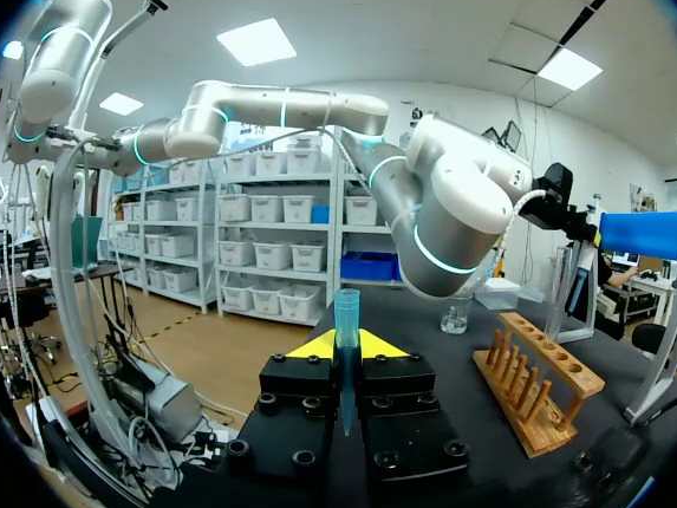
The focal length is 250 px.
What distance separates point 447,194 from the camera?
240 millimetres

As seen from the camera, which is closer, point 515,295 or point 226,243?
point 515,295

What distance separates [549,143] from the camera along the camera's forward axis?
1.934 m

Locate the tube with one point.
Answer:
(346, 307)

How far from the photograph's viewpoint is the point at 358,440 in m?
0.207

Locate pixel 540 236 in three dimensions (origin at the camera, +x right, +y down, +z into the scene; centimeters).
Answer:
(219.2, -15.6, 205.4)

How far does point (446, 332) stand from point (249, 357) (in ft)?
5.116

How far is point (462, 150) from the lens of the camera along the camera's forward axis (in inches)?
11.07

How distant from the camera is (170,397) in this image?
25.89 inches

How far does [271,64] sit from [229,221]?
171.2 centimetres

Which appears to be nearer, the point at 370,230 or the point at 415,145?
the point at 415,145

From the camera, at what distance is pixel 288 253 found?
222.8 cm

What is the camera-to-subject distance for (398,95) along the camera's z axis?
7.348ft

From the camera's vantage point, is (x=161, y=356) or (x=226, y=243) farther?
(x=226, y=243)

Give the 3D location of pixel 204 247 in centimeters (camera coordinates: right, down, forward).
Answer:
(-145.4, -5.6, 244.1)

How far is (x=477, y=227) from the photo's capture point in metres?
0.229

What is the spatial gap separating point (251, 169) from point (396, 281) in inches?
64.15

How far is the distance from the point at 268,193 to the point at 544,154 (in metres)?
3.208
